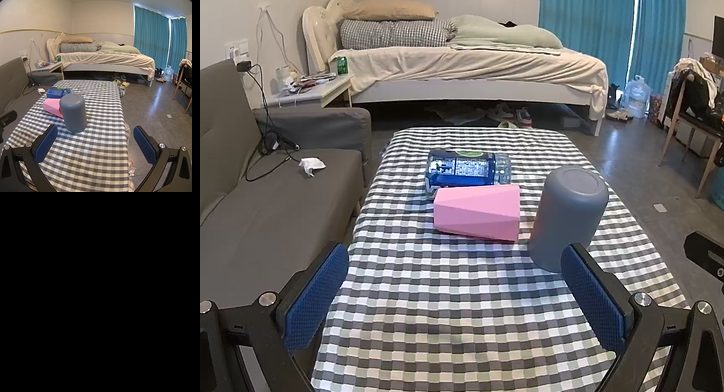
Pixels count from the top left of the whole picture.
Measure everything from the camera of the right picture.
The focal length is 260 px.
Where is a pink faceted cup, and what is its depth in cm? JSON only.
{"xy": [477, 213], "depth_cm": 27.5}
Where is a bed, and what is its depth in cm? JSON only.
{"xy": [464, 68], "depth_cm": 157.7}
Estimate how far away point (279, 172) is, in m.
0.775
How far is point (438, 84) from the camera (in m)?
1.601
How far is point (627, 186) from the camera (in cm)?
125.6
